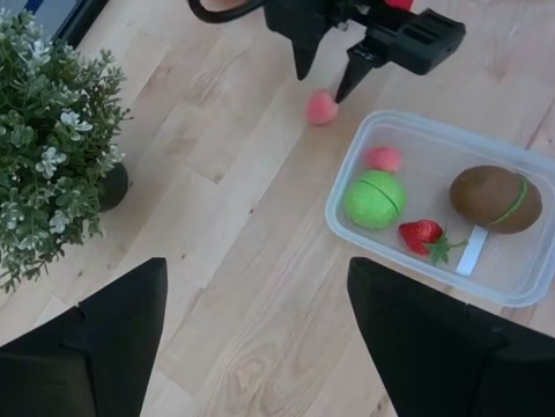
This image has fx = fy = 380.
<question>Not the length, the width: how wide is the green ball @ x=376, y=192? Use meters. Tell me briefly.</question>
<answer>Side to side, the width of the green ball @ x=376, y=192 is about 0.051 meters.</answer>
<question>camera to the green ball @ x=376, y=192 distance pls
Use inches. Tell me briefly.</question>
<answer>The distance from the camera to the green ball @ x=376, y=192 is 12.7 inches.</answer>
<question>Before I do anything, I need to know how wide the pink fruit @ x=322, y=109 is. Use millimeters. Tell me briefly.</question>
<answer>The physical width of the pink fruit @ x=322, y=109 comes out to 31 millimeters.</answer>
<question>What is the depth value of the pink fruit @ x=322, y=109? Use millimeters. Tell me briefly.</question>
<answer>In this image, the depth of the pink fruit @ x=322, y=109 is roughly 378 millimeters.</answer>
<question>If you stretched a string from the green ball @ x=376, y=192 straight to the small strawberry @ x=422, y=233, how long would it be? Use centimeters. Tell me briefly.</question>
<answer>distance from the green ball @ x=376, y=192 to the small strawberry @ x=422, y=233 is roughly 5.3 centimeters</answer>
